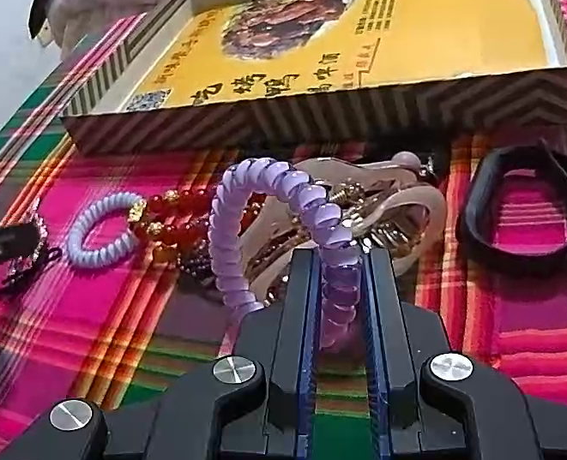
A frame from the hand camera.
Operator: Quick check: how far is the spot at pixel <31, 212> from the spot at pixel <71, 376>?
Options: 37 mm | 18 mm | 149 mm | 74 mm
Robot: 149 mm
Operator: Find the depth of the spot at pixel <27, 276>.
Options: 708 mm | 451 mm | 287 mm | 183 mm
Robot: 287 mm
Operator: Under 340 mm from the camera, the spot at pixel <534, 109>?
Options: Yes | No
Robot: Yes
